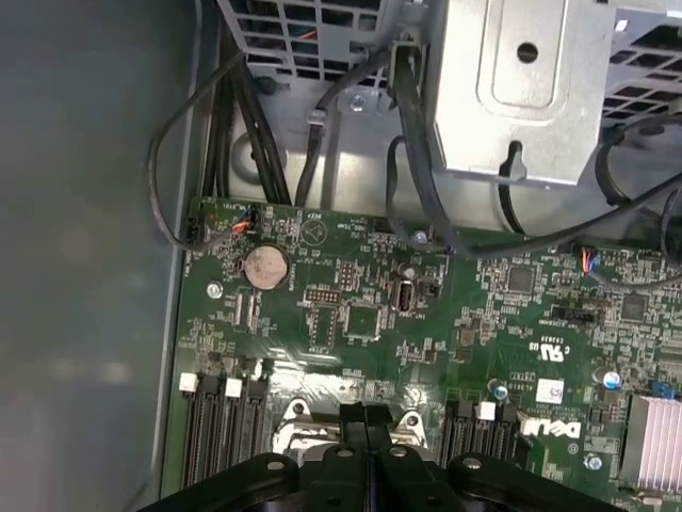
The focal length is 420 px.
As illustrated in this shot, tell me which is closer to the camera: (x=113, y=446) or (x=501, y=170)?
(x=501, y=170)

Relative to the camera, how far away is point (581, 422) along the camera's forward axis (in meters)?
0.210

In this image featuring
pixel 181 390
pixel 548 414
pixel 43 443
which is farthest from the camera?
pixel 548 414

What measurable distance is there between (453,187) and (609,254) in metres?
0.083

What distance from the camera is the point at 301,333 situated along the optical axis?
0.206m

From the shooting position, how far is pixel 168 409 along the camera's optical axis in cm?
20.5

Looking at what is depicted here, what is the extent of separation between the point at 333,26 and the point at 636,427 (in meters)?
0.229

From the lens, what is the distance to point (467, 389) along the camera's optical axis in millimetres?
209

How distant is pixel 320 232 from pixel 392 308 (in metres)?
0.051

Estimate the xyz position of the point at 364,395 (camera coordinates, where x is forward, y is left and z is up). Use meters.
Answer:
(0.207, -0.012, -0.066)

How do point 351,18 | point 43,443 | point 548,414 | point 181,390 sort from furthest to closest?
point 548,414 > point 181,390 > point 351,18 > point 43,443

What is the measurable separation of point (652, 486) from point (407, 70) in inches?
8.93

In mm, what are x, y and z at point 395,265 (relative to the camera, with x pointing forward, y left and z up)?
(206, -27, -2)

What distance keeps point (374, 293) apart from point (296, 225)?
50 mm

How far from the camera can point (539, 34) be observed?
120 millimetres

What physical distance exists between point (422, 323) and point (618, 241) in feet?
0.368

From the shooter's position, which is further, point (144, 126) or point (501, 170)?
point (144, 126)

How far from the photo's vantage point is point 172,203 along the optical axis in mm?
187

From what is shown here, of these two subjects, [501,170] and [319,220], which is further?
[319,220]

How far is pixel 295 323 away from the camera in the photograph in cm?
20.6

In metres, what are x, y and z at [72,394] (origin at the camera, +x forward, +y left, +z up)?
(0.128, 0.082, -0.041)

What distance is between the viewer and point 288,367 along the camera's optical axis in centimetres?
20.6

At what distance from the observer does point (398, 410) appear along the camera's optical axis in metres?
0.208
